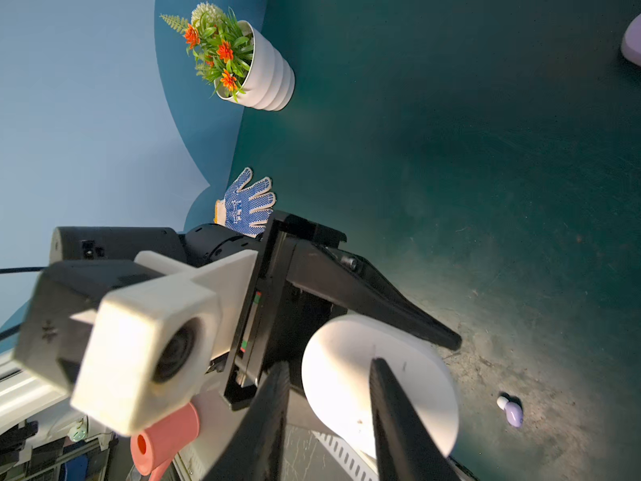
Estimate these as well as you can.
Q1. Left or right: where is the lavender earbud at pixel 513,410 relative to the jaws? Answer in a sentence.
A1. In this image, the lavender earbud at pixel 513,410 sits on the gripper's right.

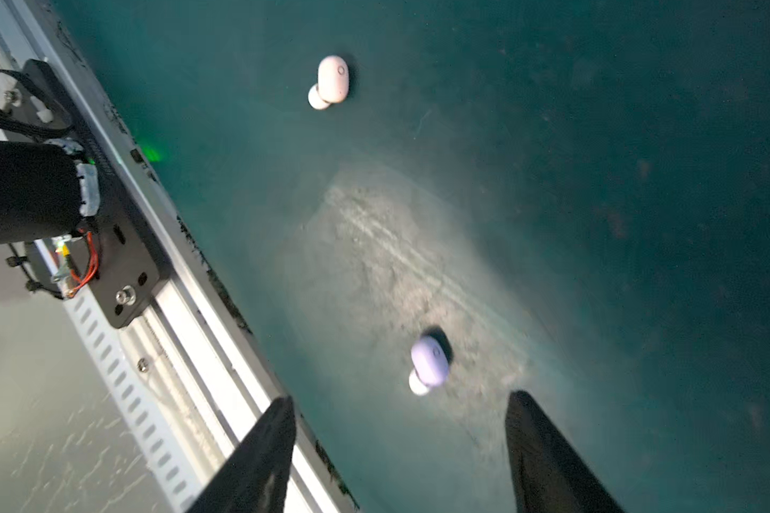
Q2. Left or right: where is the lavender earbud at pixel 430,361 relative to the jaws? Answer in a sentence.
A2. In this image, the lavender earbud at pixel 430,361 sits on the gripper's right.

